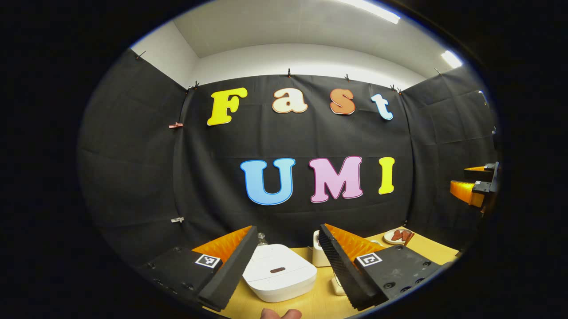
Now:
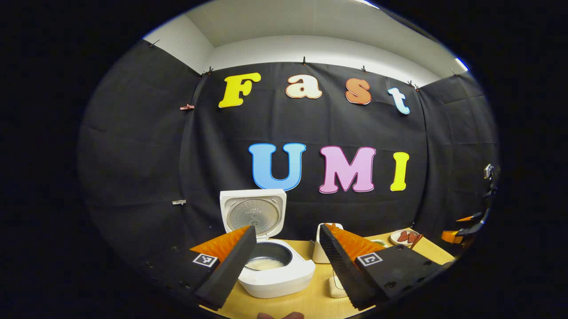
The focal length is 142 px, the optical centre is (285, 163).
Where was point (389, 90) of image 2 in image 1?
[372, 97]
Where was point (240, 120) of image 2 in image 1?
[230, 138]
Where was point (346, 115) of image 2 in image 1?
[331, 126]
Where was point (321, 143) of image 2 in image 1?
[309, 156]
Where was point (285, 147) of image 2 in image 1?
[276, 162]
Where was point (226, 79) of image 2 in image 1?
[213, 95]
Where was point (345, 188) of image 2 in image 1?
[335, 197]
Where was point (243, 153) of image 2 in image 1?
[235, 171]
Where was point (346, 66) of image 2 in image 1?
[330, 75]
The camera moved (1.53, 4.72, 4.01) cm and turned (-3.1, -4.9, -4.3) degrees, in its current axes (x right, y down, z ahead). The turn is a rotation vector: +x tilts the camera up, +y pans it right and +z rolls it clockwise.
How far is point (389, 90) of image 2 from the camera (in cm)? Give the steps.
Match in image 1: (372, 97)
Lens distortion: too large to triangulate
Depth ≈ 67.9 cm
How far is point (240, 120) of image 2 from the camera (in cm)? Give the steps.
Match in image 1: (230, 138)
Lens distortion: too large to triangulate
Depth ≈ 81.5 cm
